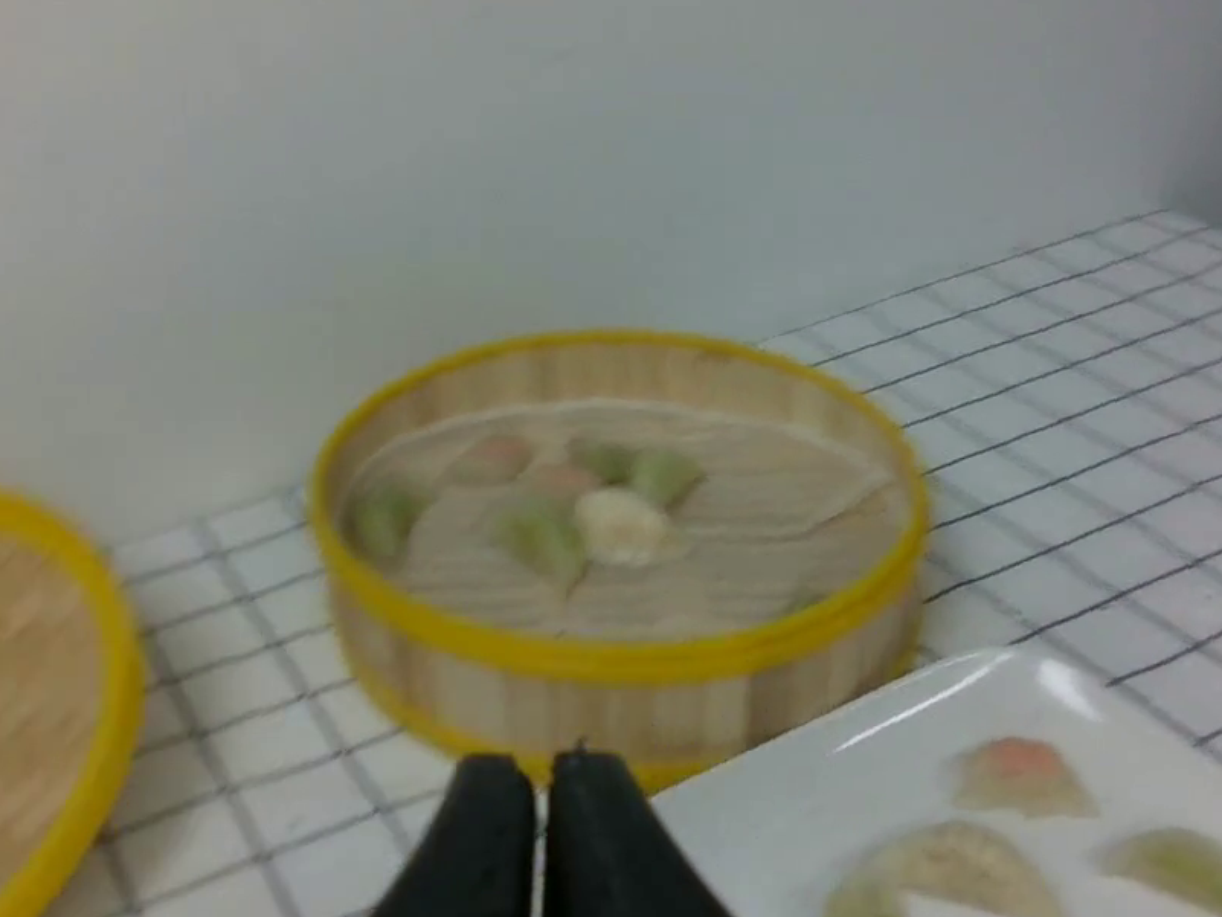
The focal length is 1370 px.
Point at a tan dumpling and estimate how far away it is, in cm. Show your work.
Location: (1016, 774)
Edge pixels: (1024, 815), (1034, 739)
Size in pixels = sqrt((1034 - 1024)^2 + (815 - 739)^2) = 77 px
Actual size ≈ 2.9 cm
Distance from the camera = focal length * actual size / size in pixels = 1370 * 2.9 / 77 = 51.6 cm
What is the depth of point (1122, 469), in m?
0.696
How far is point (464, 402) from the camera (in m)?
0.628
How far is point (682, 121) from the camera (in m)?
0.697
